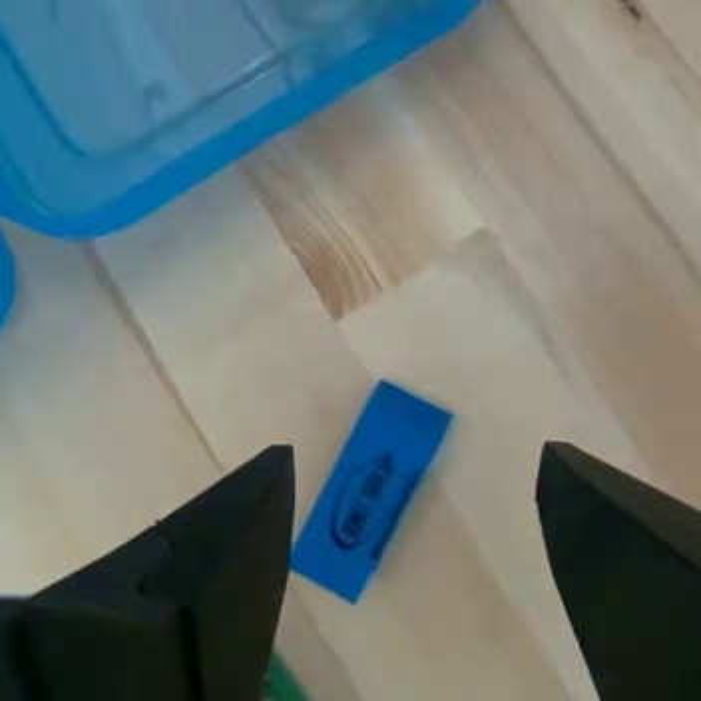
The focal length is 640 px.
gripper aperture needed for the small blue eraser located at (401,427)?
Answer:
0.018 metres
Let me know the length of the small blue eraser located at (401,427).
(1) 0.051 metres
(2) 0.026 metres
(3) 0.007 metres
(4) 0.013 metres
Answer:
(1) 0.051 metres
